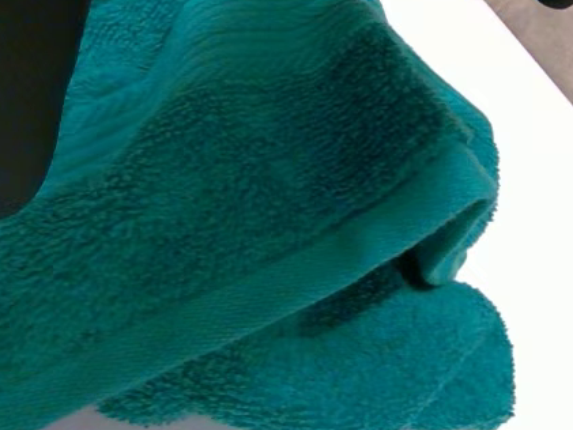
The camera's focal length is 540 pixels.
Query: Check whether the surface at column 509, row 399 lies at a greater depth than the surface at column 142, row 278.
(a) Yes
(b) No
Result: (a)
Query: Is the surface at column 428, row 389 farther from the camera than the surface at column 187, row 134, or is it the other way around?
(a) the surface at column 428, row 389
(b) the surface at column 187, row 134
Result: (a)
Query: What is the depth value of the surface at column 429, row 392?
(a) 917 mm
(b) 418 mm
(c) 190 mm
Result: (c)
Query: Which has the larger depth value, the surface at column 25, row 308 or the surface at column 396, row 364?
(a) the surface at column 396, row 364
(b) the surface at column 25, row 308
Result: (a)
